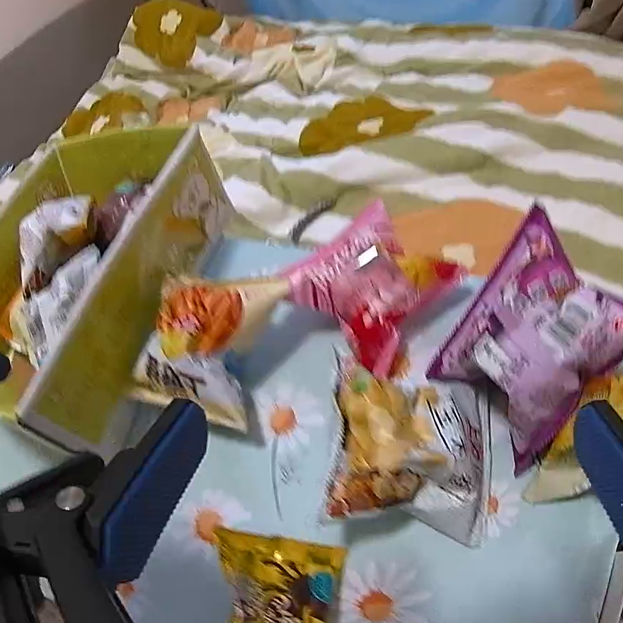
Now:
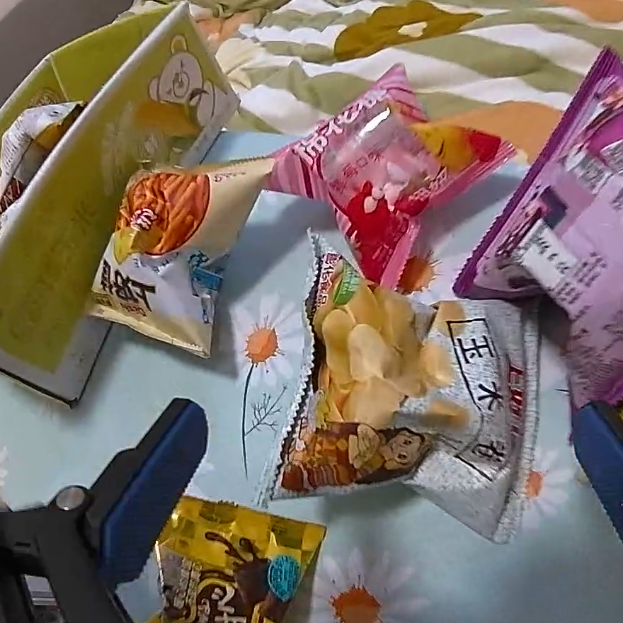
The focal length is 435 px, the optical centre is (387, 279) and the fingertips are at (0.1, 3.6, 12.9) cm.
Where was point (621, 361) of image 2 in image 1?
[543, 419]
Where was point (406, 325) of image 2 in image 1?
[401, 404]
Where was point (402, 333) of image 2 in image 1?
[400, 410]
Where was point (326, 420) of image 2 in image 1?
[357, 468]
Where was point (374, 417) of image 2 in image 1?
[390, 463]
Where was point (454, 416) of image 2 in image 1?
[439, 460]
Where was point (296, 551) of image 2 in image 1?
[328, 568]
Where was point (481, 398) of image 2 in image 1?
[454, 448]
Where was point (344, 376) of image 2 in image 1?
[367, 440]
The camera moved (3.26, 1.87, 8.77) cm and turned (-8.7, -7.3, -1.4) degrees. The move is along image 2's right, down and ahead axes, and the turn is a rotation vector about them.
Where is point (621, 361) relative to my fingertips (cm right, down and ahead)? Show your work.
Same point in image 1: (543, 419)
Lens distortion: too large to triangulate
Estimated depth ≈ 14.5 cm
Right of the camera ≈ 8.8 cm
Down from the camera ≈ 3.1 cm
From the fingertips = (right, down, depth) - fingertips = (8.8, 3.1, 14.5) - (0.1, 3.6, 12.9) = (8.7, -0.5, 1.6) cm
Between the fingers? no
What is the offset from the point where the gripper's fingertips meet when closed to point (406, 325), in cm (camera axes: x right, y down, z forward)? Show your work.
Same point in image 1: (401, 404)
Lens distortion: small
With the camera's turn undone = (401, 404) rotated by (8.7, 7.3, 1.4) degrees = (454, 337)
Parallax in x = 454 - 406 = 48 px
Pixels from centre = 454 - 387 = 67 px
Depth = (focal length × move right - pixels from centre × move ahead) / parallax = (435 × 3.26 - 67 × 8.77) / 48 = (1418.1 - 587.59) / 48 = 830.51 / 48 = 17.3 cm
Right of the camera = (x - centre x) × depth / focal length = (406 - 387) × 17.3 / 435 = 0.8 cm
Down from the camera = (y - centre y) × depth / focal length = (325 - 279) × 17.3 / 435 = 1.8 cm
From the fingertips = (right, down, depth) - fingertips = (0.8, 1.8, 17.3) - (0.1, 3.6, 12.9) = (0.7, -1.8, 4.4) cm
Between the fingers? no
